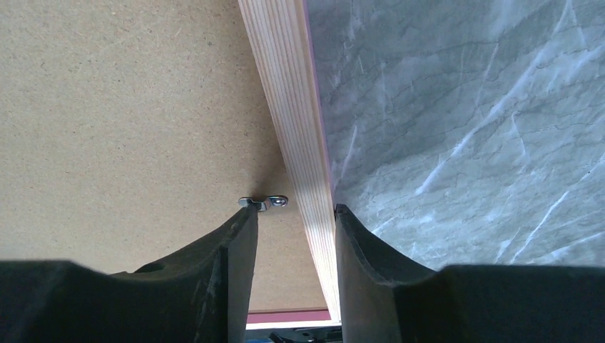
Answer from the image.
How far does the metal clip at column 263, row 202 sit to either side of the jaws in inches? Return JSON. Count right as positive.
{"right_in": -0.6}
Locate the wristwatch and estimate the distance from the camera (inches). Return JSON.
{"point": null, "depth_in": null}
